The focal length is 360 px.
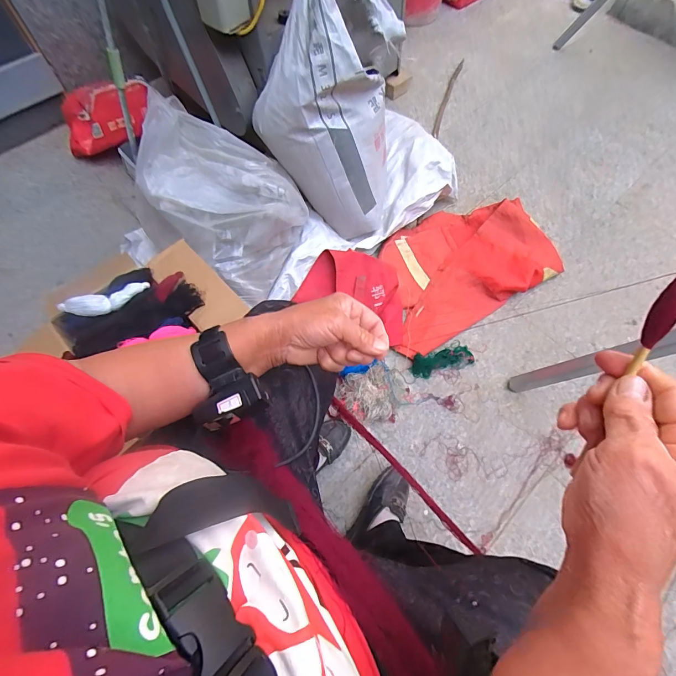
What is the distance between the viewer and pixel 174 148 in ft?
2.764

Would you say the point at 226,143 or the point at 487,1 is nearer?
the point at 226,143

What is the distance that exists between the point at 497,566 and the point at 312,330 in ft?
1.184

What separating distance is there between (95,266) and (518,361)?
1158 millimetres

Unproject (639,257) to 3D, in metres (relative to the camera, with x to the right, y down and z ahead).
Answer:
(0.940, -0.251, 1.137)

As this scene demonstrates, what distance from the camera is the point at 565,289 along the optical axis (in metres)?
1.082

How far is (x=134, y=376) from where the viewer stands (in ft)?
1.112

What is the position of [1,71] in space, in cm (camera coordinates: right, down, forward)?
(-85.0, -67.3, 92.3)

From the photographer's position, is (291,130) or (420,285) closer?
(291,130)

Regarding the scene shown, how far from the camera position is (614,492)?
0.188 meters

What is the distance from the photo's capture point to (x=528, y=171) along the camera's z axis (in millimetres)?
1268

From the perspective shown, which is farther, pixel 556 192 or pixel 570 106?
pixel 570 106

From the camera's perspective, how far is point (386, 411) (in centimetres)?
84.1

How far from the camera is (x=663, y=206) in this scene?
1.241 meters

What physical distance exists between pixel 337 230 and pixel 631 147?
4.129ft

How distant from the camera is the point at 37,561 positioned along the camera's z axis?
6.54 inches

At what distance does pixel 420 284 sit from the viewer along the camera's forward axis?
3.379 ft

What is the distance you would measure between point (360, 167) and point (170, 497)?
32.97 inches

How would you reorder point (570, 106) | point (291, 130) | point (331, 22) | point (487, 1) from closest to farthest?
point (331, 22), point (291, 130), point (570, 106), point (487, 1)

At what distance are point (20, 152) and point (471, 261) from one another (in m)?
1.400

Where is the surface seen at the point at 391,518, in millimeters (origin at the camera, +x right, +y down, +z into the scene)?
(105, 353, 715)

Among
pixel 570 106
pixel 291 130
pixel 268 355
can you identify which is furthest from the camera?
pixel 570 106

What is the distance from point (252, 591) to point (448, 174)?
1142mm
